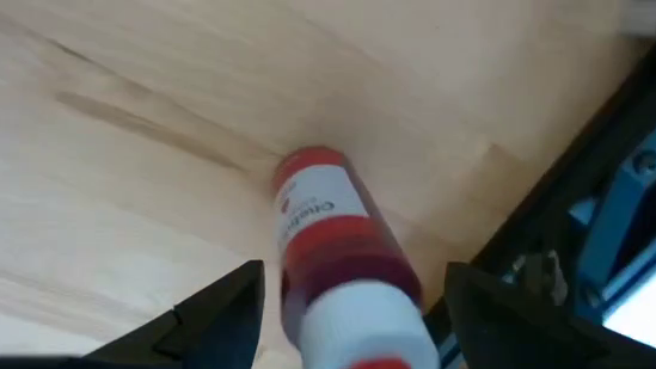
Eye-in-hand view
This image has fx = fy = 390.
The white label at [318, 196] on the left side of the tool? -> yes
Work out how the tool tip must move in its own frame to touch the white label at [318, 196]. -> 12 mm to the left, then 20 mm up, then 13 mm forward
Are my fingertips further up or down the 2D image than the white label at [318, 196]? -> down
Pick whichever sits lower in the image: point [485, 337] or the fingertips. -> point [485, 337]
